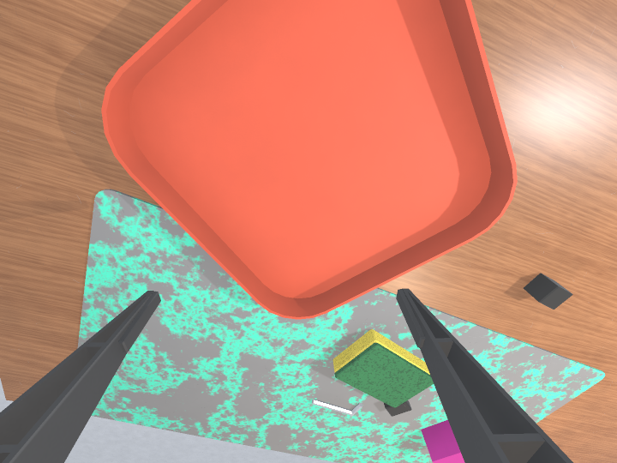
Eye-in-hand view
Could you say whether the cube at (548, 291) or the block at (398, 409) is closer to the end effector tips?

the cube

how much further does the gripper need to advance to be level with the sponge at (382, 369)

around 10.9 cm

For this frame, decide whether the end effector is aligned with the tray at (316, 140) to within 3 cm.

no

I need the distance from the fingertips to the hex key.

around 36.2 cm

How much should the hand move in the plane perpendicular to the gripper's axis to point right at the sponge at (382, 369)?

right: 10.3 cm and down: 21.7 cm

